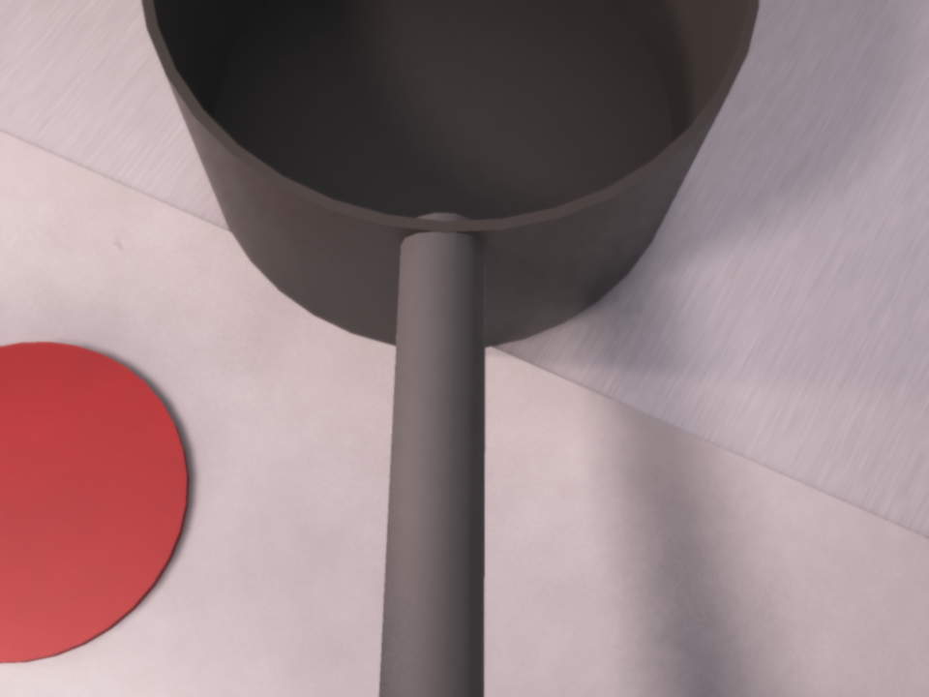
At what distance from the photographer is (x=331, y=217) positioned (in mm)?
299

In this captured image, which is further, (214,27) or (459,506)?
(214,27)

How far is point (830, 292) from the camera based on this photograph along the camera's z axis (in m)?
0.398

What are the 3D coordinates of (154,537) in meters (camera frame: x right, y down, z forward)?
(-0.094, 0.057, 0.356)

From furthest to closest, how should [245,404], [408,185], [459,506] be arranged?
[408,185] → [245,404] → [459,506]

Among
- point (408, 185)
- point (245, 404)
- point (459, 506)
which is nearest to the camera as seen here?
point (459, 506)

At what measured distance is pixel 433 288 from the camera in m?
0.285

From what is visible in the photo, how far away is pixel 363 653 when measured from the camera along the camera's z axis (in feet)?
1.150

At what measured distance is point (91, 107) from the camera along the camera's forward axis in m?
0.411

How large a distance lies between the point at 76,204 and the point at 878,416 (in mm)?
275

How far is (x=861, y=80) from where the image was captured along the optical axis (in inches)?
16.81

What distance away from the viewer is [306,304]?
0.380m

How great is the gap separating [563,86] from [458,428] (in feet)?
0.616

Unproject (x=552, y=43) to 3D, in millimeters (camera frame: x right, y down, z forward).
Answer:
(31, -109, 421)

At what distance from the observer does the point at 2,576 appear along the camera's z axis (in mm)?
350

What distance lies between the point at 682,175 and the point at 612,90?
84 millimetres

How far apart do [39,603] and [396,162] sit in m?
0.181

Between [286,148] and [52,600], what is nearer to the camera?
[52,600]

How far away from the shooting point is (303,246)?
32.9 centimetres

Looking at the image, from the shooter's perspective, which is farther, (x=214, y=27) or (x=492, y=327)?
(x=214, y=27)

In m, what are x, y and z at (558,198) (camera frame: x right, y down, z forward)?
(0.032, -0.051, 0.400)

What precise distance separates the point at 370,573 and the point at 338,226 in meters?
0.115

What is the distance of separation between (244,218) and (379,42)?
10.6 centimetres
